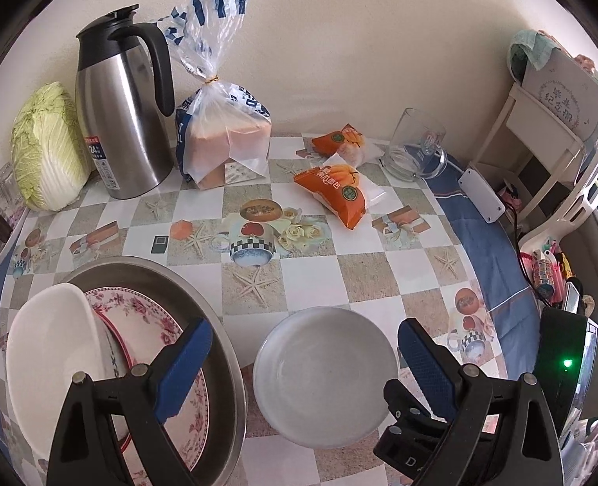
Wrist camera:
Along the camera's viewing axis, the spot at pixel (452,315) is 253 mm out.
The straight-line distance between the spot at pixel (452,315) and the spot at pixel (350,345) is 163 mm.
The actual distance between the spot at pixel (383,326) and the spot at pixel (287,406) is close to 133 mm.
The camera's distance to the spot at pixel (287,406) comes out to 163 mm.
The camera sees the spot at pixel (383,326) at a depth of 237 mm.
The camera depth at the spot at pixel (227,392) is 140 mm.
